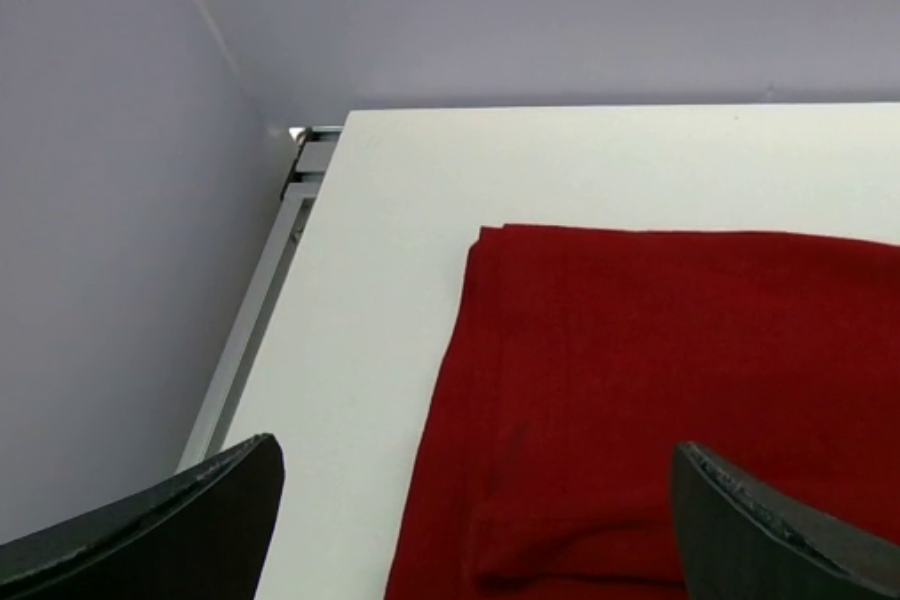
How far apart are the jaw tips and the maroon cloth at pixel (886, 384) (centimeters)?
Close to 15.9 cm.
